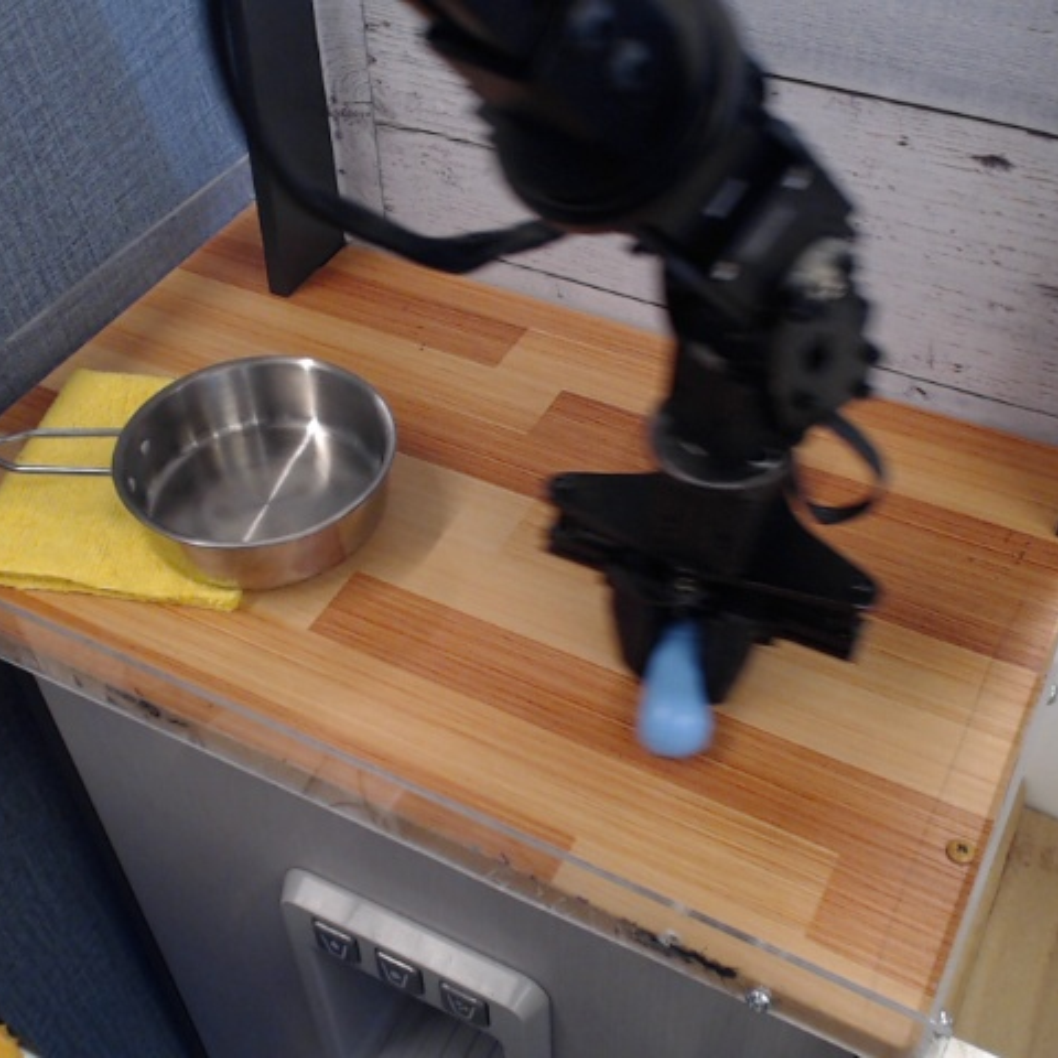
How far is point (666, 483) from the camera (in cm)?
37.1
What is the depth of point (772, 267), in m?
0.28
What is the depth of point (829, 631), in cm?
39.6
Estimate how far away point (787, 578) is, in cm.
38.6
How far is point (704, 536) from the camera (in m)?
0.38
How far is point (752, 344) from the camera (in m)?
0.33
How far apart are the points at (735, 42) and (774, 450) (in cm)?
14.4
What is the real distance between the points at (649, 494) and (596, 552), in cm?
2.6
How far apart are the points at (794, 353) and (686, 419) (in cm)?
5.0
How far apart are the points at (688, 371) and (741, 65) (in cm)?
12.1
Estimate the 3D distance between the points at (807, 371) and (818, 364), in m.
0.02
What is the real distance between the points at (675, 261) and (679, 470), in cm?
9.5
